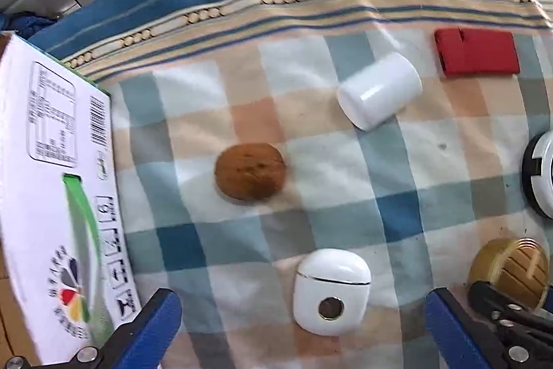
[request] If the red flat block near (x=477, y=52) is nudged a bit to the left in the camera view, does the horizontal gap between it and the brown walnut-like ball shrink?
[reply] Yes
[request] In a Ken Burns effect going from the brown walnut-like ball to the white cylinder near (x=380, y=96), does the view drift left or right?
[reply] Right
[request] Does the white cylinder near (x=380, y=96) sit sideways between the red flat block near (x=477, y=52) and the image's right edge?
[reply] No
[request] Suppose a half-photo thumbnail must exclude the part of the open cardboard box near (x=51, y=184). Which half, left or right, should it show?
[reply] Right
